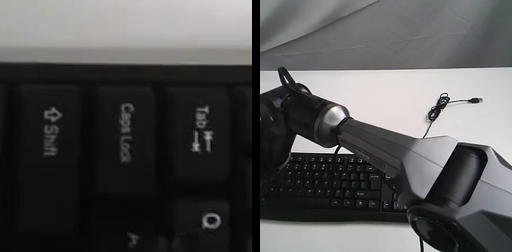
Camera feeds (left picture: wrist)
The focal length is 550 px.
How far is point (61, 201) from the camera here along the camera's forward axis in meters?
0.137

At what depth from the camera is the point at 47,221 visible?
13.6 centimetres

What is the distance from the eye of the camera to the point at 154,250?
10.5 centimetres

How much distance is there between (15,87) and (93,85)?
0.020 metres

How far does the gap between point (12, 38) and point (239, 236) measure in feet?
0.279

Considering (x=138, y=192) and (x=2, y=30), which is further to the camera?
(x=2, y=30)

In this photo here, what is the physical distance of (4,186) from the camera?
139mm

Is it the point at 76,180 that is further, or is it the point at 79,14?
the point at 79,14

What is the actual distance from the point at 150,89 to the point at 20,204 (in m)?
0.044

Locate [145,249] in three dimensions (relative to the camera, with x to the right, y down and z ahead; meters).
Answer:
(0.004, 0.024, 0.106)

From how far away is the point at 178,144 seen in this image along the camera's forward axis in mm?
139

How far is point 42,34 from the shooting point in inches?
6.42

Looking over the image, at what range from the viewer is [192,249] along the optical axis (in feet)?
0.346

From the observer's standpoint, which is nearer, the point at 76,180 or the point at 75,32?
the point at 76,180

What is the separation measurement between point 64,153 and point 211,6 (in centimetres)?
6.5

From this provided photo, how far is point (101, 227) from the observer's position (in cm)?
13.6

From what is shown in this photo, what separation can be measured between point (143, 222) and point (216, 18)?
67mm

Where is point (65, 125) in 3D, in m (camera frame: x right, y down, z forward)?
(-0.015, 0.000, 0.140)

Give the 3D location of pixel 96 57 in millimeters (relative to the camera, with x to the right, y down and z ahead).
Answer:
(-9, -20, 162)

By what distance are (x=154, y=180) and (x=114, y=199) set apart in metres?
0.011

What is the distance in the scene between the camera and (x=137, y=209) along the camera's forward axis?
0.137 meters
